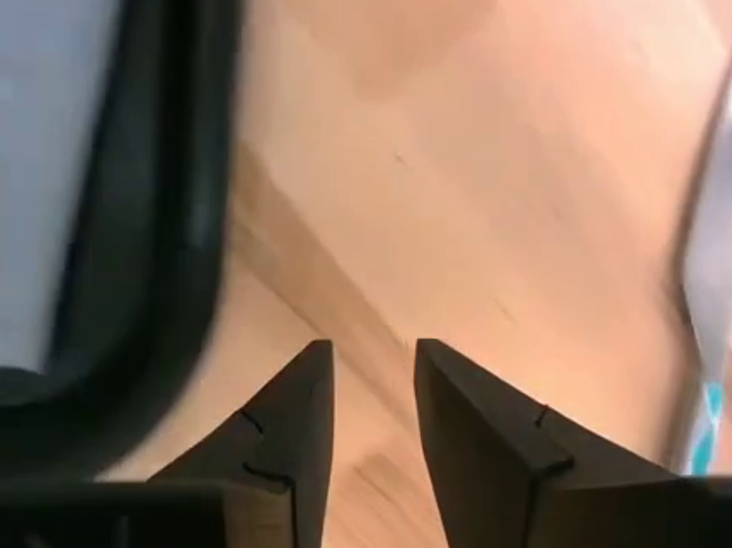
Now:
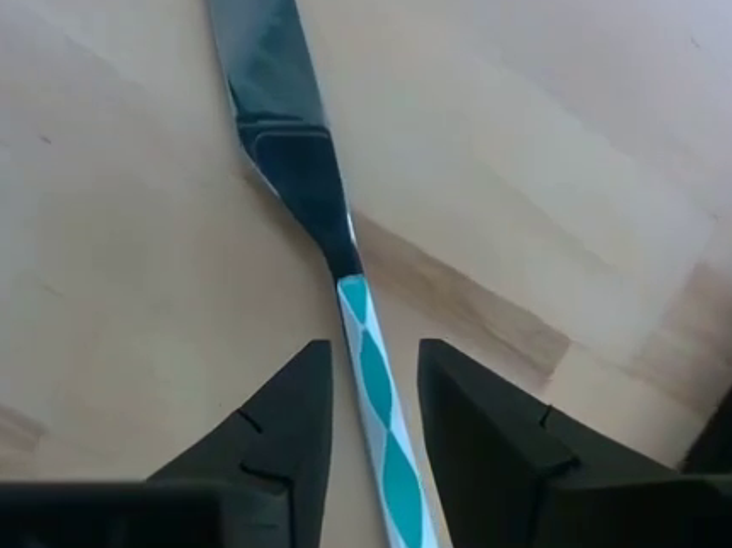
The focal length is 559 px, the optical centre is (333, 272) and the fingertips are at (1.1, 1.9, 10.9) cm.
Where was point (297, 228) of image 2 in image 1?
[682, 327]
